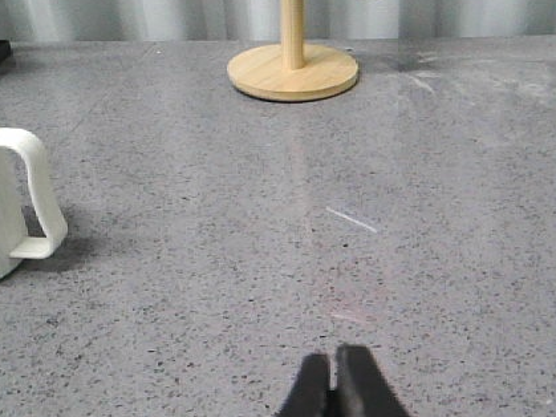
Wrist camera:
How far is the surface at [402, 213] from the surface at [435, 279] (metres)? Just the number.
0.072

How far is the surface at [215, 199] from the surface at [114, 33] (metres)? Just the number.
0.411

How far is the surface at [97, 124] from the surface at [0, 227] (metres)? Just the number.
0.214

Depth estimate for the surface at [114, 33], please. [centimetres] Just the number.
77.4

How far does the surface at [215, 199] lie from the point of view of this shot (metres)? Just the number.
0.441

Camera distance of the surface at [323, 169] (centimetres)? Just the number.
47.0

